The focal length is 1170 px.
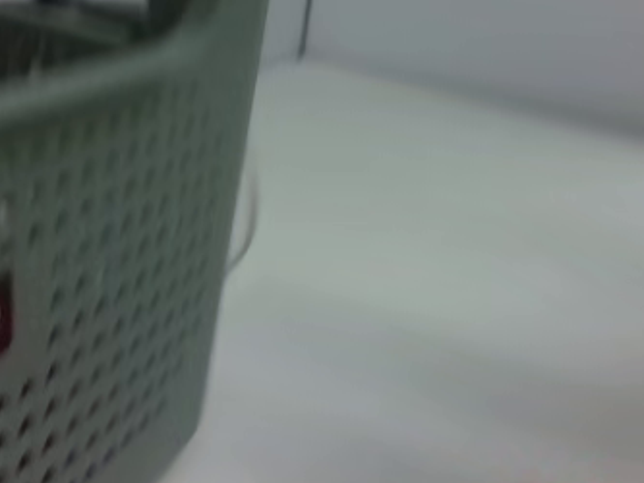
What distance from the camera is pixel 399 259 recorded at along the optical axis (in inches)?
23.60

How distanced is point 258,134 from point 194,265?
0.416 metres

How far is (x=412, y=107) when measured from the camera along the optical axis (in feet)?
2.859

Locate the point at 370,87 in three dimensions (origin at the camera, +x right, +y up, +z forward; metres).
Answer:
(0.037, 0.119, 0.910)

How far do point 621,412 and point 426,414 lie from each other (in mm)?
83

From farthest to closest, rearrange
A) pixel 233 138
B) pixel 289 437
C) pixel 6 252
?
pixel 289 437
pixel 233 138
pixel 6 252

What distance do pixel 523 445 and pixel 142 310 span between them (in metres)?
0.184

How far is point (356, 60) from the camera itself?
96.0 centimetres

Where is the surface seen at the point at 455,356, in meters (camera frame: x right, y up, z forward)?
(0.056, -0.048, 0.508)

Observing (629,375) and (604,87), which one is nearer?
(629,375)

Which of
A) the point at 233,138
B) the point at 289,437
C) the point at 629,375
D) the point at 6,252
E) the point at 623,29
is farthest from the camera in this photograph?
the point at 623,29

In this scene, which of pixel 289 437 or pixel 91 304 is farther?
pixel 289 437

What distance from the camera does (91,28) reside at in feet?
1.374

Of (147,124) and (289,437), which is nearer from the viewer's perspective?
(147,124)

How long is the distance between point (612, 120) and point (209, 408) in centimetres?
54.9

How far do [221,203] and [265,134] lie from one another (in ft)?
1.339

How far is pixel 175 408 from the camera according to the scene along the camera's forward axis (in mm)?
371

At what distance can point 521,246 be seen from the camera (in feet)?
2.100

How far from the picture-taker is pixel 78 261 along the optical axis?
28.6 centimetres

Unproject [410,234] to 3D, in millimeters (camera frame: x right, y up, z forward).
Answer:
(47, 4, 633)

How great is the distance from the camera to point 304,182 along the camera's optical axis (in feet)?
2.262

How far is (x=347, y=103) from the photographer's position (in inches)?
33.85

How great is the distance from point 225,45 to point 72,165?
0.075m
